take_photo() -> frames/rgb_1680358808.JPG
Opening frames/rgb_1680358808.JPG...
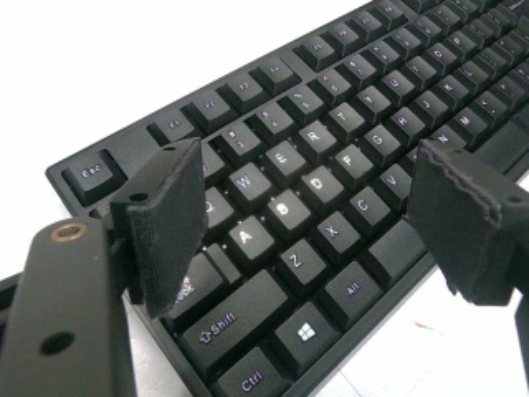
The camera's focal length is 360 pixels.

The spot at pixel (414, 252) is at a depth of 141 millimeters.
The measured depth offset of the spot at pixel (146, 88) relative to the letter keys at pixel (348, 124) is 28 millimeters.
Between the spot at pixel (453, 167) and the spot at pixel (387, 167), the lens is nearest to the spot at pixel (453, 167).
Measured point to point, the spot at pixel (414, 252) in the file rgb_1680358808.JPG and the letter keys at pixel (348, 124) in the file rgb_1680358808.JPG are 63 millimeters apart.
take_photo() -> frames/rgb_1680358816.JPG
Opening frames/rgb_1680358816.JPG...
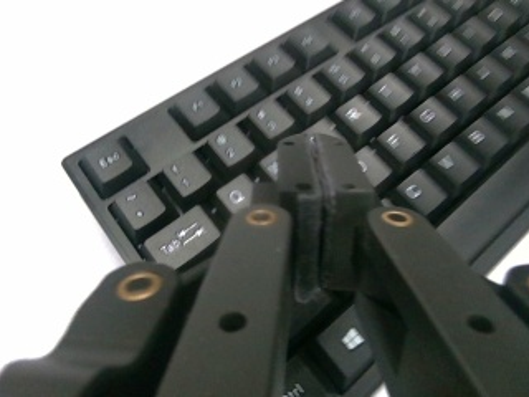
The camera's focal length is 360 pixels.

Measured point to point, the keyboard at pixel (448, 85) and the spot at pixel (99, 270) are 156 millimeters apart.
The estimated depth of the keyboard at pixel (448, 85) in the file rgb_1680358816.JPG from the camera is 144 millimeters.
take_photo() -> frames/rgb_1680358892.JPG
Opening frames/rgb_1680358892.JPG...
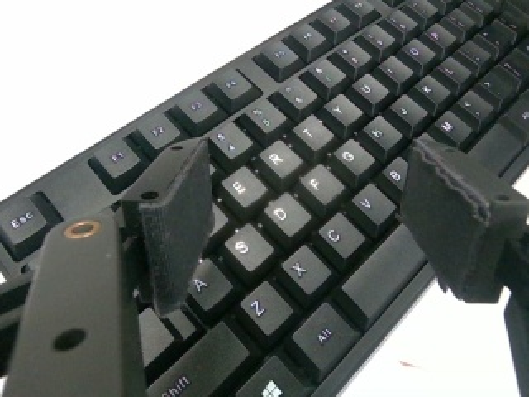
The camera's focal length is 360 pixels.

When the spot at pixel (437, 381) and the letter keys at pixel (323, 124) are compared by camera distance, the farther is the letter keys at pixel (323, 124).
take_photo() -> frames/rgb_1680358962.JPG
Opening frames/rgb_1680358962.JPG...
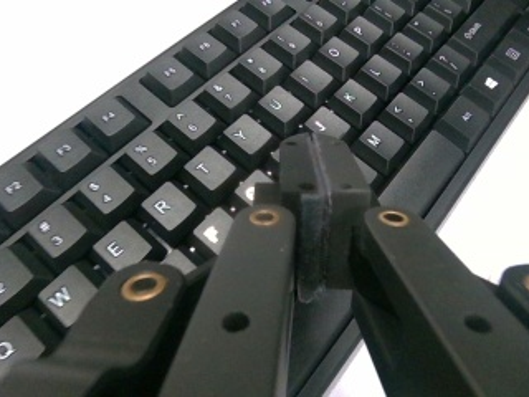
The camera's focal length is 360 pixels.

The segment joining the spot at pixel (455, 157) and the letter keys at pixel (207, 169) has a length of 93 millimeters.
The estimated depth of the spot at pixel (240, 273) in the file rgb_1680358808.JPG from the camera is 134 millimeters.
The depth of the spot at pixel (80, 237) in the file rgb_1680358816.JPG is 141 millimeters.
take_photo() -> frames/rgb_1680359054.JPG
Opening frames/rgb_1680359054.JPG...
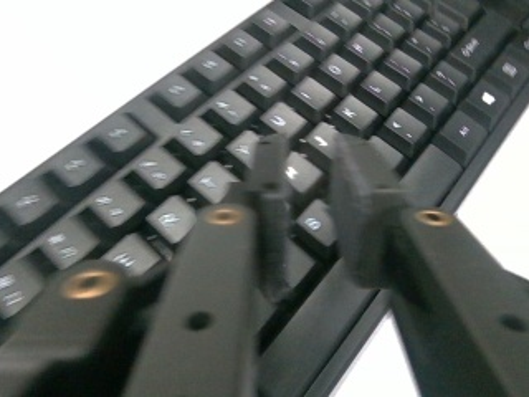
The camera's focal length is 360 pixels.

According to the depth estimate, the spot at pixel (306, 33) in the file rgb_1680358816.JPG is 156 millimeters from the camera.
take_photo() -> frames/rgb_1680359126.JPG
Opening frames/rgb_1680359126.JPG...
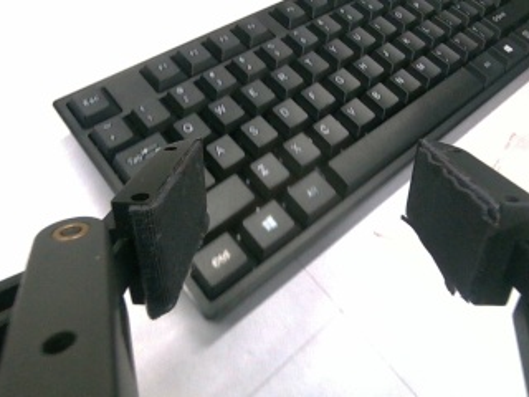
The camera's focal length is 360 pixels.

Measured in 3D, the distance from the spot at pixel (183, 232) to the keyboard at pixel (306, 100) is 109 millimeters.
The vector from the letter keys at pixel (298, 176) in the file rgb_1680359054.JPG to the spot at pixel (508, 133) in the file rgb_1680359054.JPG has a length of 99 millimeters.
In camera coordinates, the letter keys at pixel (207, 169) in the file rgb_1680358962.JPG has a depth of 124 millimeters.
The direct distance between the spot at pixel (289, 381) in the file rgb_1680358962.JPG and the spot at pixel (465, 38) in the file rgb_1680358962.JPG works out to 160 millimeters.
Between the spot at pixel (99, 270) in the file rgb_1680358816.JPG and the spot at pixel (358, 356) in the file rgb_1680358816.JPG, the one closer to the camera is the spot at pixel (358, 356) in the file rgb_1680358816.JPG.
